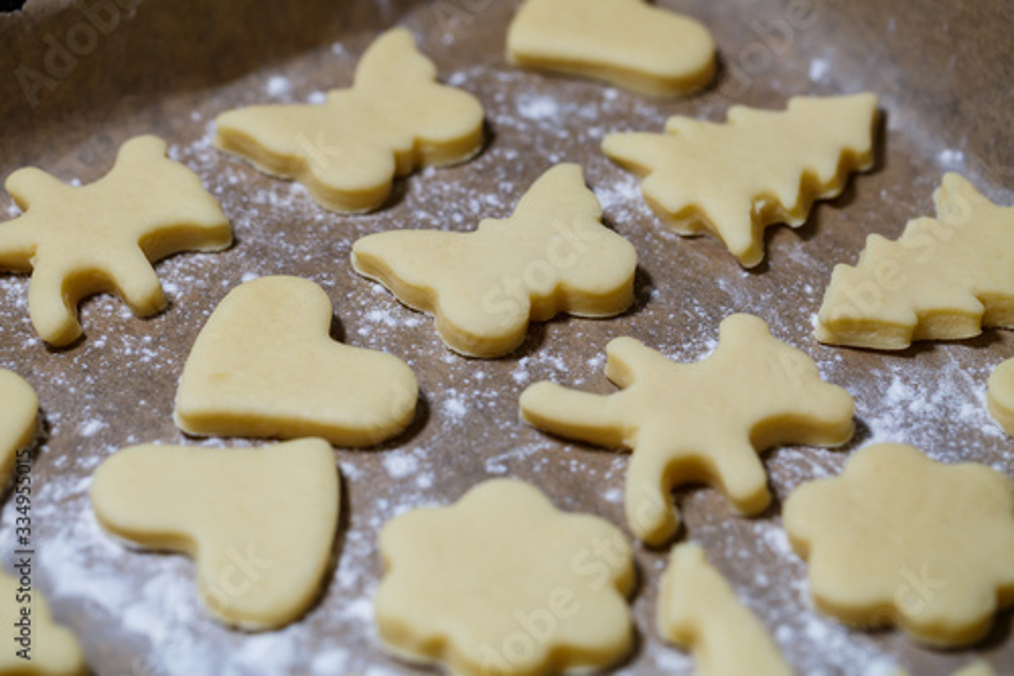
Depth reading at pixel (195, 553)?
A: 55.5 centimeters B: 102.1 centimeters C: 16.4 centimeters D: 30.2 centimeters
D
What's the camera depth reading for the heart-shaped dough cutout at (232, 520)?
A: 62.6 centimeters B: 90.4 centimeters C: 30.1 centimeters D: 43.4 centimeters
C
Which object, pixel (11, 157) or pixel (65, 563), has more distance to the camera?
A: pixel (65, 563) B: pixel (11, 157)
B
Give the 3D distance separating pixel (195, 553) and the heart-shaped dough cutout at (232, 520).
0.9 centimeters
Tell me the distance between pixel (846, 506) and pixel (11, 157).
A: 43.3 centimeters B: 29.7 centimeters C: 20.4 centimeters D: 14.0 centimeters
C
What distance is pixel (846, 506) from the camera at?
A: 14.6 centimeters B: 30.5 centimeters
B
